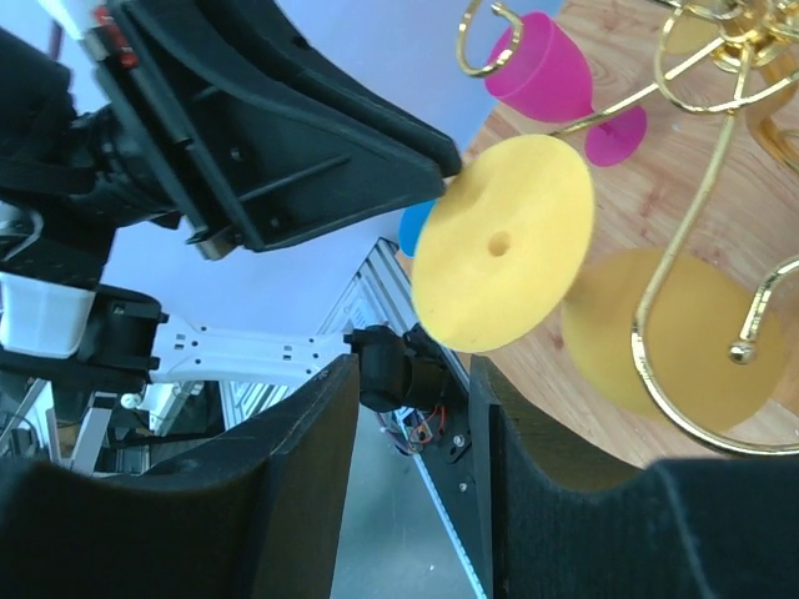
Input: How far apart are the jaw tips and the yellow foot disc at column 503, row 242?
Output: Estimated at 5.2 centimeters.
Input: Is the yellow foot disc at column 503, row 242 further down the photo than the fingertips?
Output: No.
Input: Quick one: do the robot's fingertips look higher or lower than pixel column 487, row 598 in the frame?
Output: In the frame, the robot's fingertips appear higher than pixel column 487, row 598.
